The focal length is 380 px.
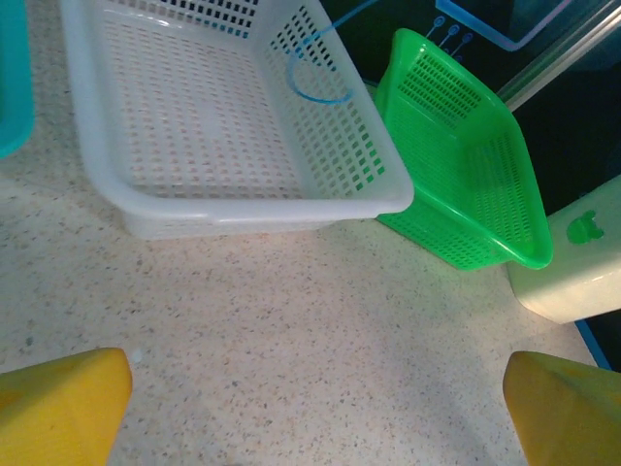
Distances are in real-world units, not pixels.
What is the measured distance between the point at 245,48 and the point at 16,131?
0.362m

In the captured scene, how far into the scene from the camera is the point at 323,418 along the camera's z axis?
0.998 ft

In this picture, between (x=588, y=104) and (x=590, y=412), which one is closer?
(x=590, y=412)

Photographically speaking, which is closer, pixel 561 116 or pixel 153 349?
pixel 153 349

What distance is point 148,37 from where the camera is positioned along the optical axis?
0.409 meters

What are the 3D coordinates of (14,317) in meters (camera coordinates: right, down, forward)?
(-0.185, 0.053, 0.234)

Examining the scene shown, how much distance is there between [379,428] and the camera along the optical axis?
1.070 feet

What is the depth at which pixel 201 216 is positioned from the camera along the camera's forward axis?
0.715 ft

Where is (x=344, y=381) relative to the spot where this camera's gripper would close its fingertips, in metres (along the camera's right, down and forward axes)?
(0.029, 0.097, 0.239)

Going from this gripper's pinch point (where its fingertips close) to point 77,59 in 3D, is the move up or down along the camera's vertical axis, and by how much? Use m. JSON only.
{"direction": "up", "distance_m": 0.138}

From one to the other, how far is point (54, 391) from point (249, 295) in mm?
258

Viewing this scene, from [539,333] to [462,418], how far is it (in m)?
0.231

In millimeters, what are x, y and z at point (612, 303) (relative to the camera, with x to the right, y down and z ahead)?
(402, 94, 497)

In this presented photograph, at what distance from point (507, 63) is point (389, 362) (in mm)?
637

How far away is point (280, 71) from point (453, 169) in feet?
1.102

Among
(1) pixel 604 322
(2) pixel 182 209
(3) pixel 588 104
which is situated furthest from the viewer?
(3) pixel 588 104

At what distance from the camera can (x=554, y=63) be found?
69.1cm

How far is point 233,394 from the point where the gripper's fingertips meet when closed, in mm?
212

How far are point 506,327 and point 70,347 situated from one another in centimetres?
48.7

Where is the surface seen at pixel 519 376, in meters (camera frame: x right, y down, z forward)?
(0.049, 0.033, 0.087)

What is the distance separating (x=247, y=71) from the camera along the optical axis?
46.9 cm

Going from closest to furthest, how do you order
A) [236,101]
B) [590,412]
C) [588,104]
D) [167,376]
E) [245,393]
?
[590,412] → [167,376] → [245,393] → [236,101] → [588,104]

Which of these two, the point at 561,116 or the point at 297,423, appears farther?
the point at 561,116

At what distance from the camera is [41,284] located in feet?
0.820

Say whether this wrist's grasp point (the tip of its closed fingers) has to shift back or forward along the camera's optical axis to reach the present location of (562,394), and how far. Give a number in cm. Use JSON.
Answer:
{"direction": "back", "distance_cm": 2.0}

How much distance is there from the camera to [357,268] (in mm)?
408

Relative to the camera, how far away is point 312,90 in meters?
0.428
